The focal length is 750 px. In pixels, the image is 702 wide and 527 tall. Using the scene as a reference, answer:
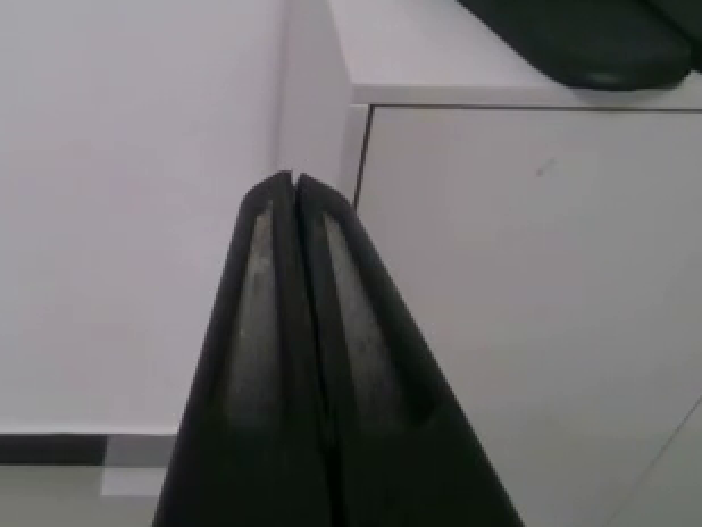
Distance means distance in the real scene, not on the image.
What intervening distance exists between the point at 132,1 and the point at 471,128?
318 mm

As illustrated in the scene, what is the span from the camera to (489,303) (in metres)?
0.389

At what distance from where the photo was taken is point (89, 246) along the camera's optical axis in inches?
25.73

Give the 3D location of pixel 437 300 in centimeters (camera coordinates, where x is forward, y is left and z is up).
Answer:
(37.9, -4.1, -1.8)

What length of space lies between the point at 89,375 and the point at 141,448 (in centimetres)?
14.5

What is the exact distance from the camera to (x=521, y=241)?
0.360 metres

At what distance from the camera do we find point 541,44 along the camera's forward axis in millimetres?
307

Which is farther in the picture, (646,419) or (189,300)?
(189,300)

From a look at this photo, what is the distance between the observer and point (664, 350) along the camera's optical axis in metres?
0.444

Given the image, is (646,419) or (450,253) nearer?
(450,253)

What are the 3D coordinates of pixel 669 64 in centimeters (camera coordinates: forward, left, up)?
(30.9, -12.4, 7.9)

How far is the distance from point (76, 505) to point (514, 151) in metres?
0.749

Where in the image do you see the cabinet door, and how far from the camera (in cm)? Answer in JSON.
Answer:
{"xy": [578, 337], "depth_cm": 42.2}

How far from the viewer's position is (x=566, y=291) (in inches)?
15.44

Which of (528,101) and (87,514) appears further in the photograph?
(87,514)

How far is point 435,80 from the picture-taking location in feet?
0.960

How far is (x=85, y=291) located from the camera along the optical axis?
27.24 inches

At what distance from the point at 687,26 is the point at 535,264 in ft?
0.401
